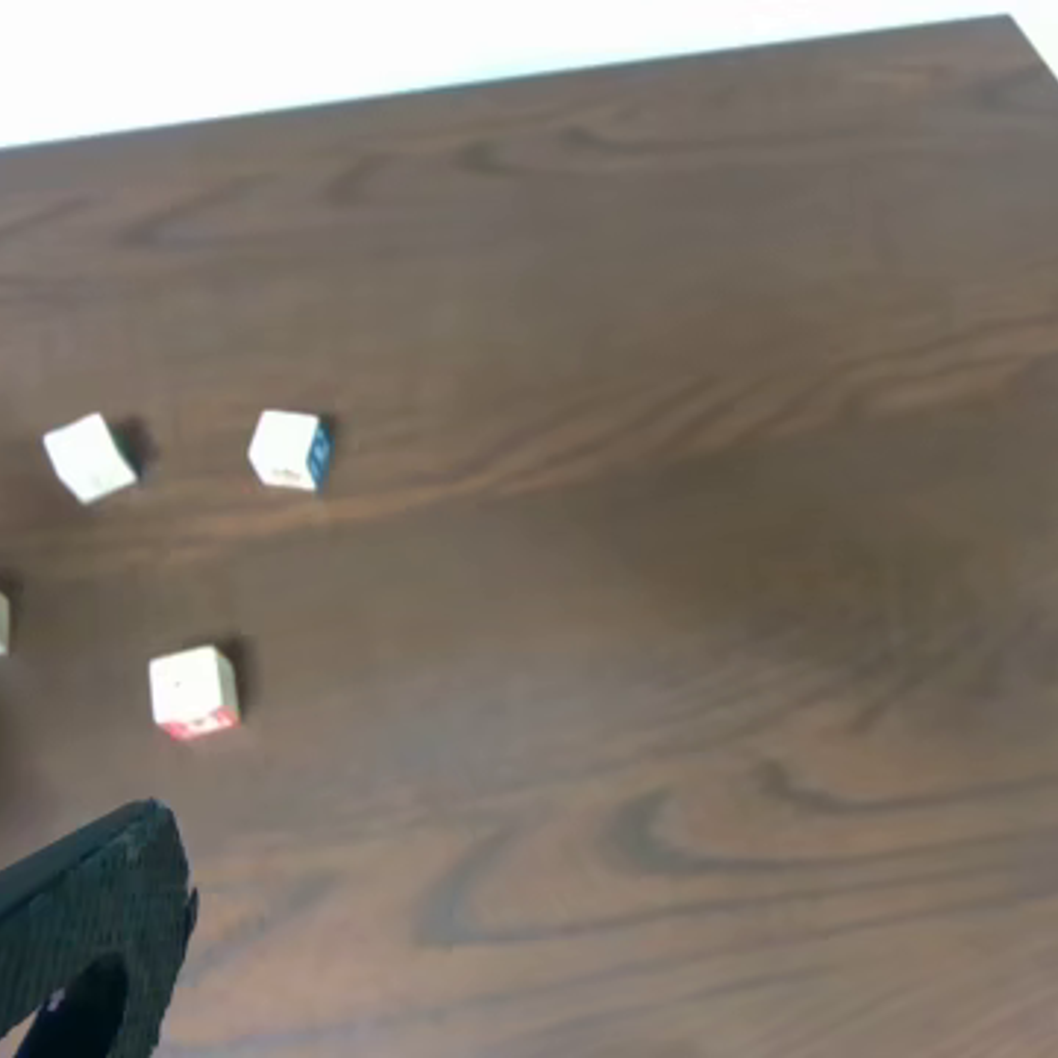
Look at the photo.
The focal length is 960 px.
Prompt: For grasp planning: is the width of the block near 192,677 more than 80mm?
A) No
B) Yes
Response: A

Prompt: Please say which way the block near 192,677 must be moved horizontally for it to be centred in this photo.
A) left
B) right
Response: B

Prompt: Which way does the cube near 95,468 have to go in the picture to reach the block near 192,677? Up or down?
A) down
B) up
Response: A

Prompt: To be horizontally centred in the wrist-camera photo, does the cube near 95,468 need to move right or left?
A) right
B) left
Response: A

